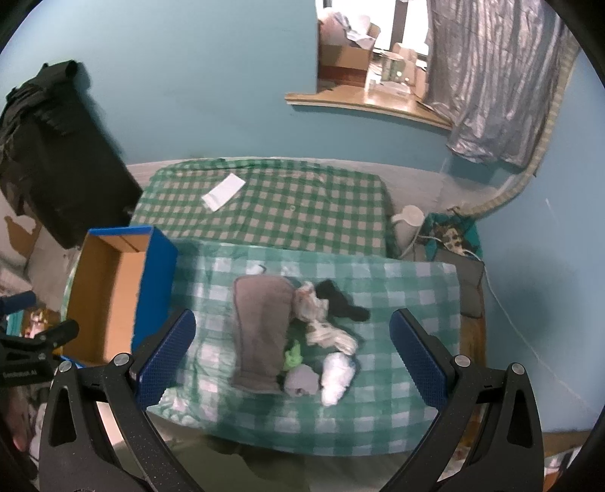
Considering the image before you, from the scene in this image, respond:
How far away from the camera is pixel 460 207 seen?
3.489 ft

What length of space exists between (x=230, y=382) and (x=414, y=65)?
1187 mm

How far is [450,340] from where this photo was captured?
360 millimetres

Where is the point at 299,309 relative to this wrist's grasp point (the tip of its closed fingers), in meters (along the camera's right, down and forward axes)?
(0.011, 0.074, 0.256)

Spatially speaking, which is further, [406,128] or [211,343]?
[406,128]

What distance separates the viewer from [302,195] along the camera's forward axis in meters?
0.960

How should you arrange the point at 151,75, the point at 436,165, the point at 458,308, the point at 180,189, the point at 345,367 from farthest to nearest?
1. the point at 180,189
2. the point at 436,165
3. the point at 151,75
4. the point at 458,308
5. the point at 345,367

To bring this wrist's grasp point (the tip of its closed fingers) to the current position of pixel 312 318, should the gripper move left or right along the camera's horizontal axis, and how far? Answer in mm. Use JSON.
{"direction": "right", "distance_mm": 33}

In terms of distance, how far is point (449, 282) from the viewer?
0.410 metres

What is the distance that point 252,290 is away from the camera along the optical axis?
395 millimetres

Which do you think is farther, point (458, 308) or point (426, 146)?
point (426, 146)

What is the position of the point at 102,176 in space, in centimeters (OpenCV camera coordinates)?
(-102.7, -36.9, 90.5)

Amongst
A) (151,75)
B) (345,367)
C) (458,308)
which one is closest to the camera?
(345,367)

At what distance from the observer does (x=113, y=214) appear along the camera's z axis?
105.2 cm

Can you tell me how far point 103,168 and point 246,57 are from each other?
0.955 meters

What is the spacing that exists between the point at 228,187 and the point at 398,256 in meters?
0.922

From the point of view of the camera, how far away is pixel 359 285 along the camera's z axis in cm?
43.2

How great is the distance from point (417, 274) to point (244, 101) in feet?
2.631

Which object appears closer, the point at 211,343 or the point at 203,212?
the point at 211,343

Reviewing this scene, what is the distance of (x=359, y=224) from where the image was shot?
879 millimetres

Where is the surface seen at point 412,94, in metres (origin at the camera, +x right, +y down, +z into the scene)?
(0.483, -0.606, 0.707)

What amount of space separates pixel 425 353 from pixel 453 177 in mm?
1153

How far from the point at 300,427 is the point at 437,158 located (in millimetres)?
1063

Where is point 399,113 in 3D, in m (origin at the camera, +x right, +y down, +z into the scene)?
(0.378, -0.463, 0.666)

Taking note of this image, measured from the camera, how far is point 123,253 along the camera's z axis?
48.7cm

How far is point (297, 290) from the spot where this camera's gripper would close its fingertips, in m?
0.276

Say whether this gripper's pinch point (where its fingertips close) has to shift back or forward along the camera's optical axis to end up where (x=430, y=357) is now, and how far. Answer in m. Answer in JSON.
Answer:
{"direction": "back", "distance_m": 0.061}
